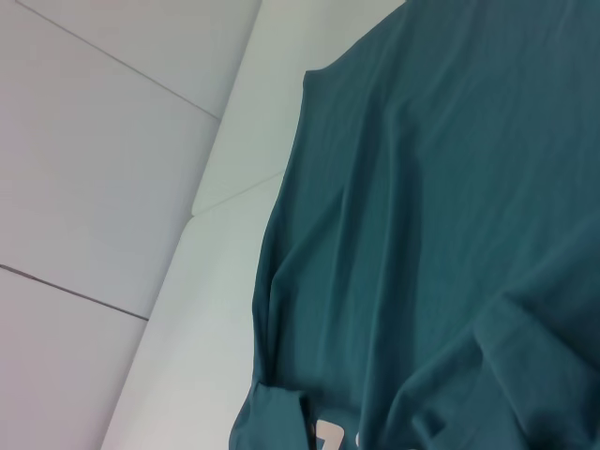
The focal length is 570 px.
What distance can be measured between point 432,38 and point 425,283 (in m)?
0.261

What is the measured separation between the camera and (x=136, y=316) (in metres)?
0.973

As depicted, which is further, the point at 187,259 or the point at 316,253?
the point at 187,259

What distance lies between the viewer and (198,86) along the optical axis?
1.084 meters

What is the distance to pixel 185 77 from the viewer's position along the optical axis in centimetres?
107.0

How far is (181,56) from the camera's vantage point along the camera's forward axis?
106.9 cm

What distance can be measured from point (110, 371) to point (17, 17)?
588 millimetres

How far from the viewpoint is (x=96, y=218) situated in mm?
956

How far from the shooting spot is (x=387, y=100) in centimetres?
56.2

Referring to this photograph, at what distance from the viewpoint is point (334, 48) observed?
74.9 centimetres

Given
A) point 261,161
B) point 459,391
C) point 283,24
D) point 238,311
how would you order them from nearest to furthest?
point 459,391
point 238,311
point 261,161
point 283,24

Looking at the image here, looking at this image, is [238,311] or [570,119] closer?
[570,119]

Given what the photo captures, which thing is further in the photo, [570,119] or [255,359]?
[255,359]

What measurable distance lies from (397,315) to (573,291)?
0.132 meters

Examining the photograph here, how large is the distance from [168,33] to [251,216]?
0.493 meters

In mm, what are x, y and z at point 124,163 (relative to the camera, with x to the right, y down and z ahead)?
(-314, -112, 991)

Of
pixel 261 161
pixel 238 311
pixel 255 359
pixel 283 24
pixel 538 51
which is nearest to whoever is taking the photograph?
pixel 538 51

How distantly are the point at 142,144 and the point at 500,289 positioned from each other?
2.630ft

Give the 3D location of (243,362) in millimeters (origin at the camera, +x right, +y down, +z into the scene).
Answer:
(-65, 141, 599)

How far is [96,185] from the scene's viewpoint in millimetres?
962

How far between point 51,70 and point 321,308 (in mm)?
687

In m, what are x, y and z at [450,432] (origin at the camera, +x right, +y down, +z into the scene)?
(0.085, 0.119, 0.333)

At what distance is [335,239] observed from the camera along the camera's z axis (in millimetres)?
537
